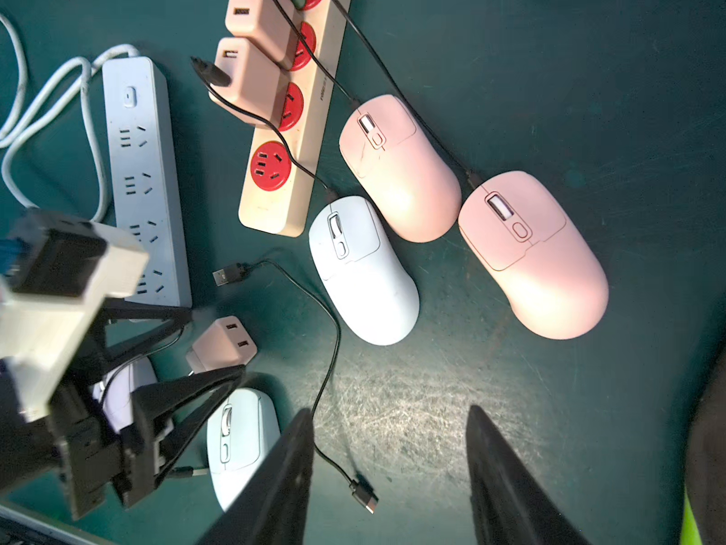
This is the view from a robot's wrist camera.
Find which of the point at 671,365 and the point at 169,143 lies farther from the camera.
Answer: The point at 169,143
What's the distance from my viewpoint to the point at 599,328? Use cm.
Answer: 19.7 centimeters
Along the viewing direction, how far away is the point at 438,165? Use cm.
Answer: 20.9 centimeters
Does the point at 117,472 fall at a range of less than 10 centimeters from the camera? (Y/N)
Answer: N
What distance is the point at 383,257 from the camera at? Use cm.
Answer: 22.3 centimeters
Estimate the distance between the camera and the point at 521,153. Use cm.
Answer: 21.2 centimeters
how far apart the point at 169,143 and the point at 521,153
Use cm.
Answer: 32.0 centimeters
